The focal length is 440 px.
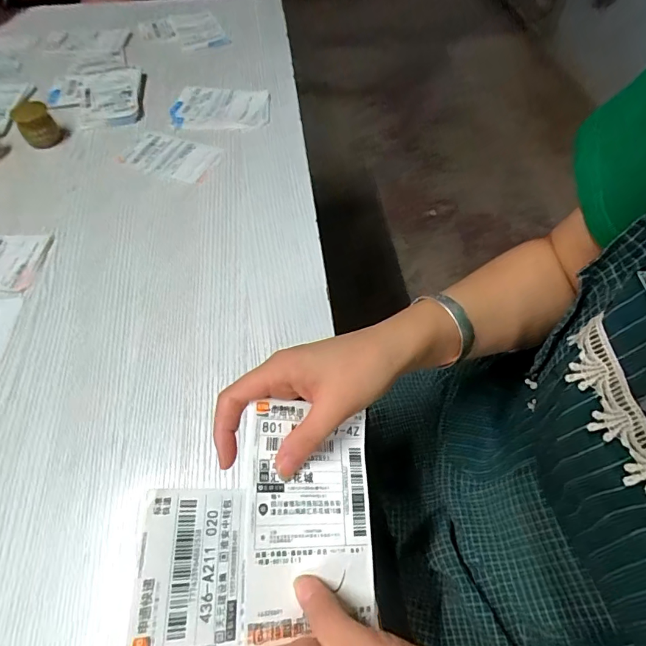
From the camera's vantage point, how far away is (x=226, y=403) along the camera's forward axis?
0.864 feet

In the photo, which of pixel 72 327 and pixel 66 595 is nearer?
pixel 66 595

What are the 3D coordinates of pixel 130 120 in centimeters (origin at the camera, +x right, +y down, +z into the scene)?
(-26.8, -28.2, 60.8)

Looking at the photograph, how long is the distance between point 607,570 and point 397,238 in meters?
1.194

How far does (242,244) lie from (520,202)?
4.488ft

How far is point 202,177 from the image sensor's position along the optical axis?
1.820 feet

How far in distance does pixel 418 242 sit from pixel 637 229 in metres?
1.159

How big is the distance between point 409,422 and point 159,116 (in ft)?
1.750

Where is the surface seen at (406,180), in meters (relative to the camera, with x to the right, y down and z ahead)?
(0.298, -0.505, 1.549)

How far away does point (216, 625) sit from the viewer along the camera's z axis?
0.221 m

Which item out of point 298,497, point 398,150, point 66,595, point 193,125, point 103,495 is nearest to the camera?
point 298,497

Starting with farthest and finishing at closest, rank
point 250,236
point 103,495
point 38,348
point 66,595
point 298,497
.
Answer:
point 250,236 → point 38,348 → point 103,495 → point 66,595 → point 298,497

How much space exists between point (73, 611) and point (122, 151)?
20.51 inches

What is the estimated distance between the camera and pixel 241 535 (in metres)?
0.244

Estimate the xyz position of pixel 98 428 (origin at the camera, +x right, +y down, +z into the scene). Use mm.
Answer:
(-193, 91, 376)

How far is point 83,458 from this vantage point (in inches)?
14.25

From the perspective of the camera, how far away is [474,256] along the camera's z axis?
1.379 meters

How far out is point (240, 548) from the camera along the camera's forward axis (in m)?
0.241

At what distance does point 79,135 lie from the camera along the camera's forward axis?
598mm

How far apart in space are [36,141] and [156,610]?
1.982 ft

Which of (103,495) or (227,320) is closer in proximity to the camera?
(103,495)

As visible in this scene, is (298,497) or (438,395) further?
(438,395)

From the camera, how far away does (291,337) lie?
0.430 meters
